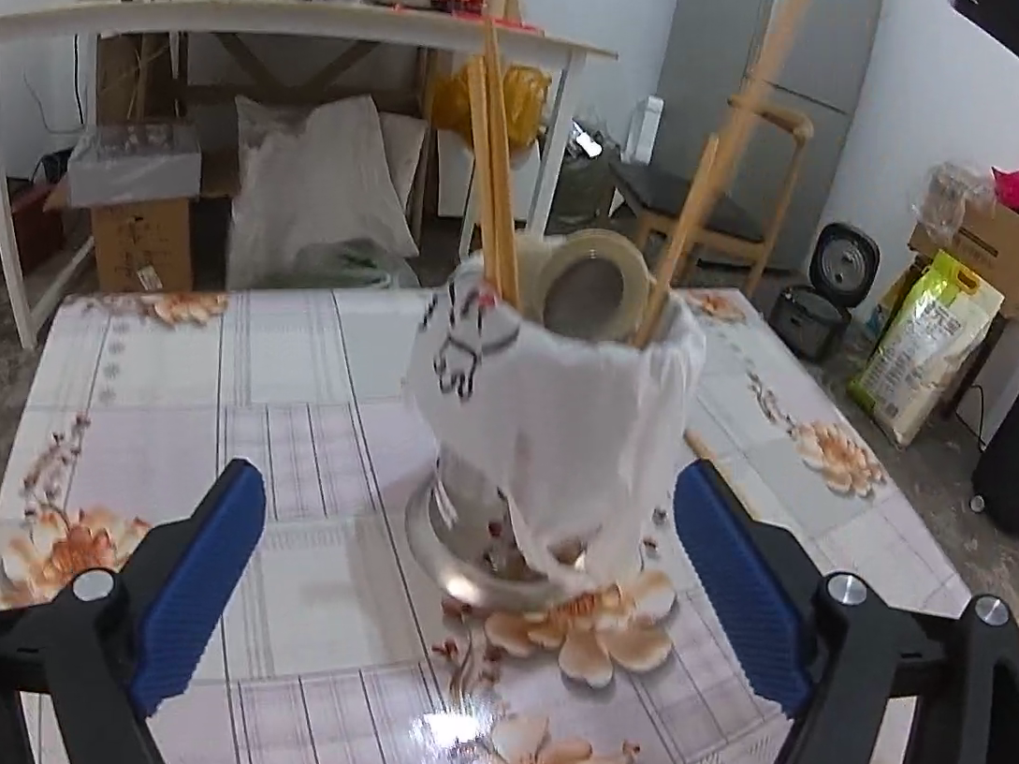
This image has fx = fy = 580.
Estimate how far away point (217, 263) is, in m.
1.36
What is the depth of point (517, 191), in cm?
189.5
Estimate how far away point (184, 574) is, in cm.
7.6
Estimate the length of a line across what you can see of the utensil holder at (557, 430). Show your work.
Physical size ≈ 12.0 cm
Edges: (409, 394), (677, 458)
Size in the image = √((677 - 409)² + (458 - 394)²) = 276 px
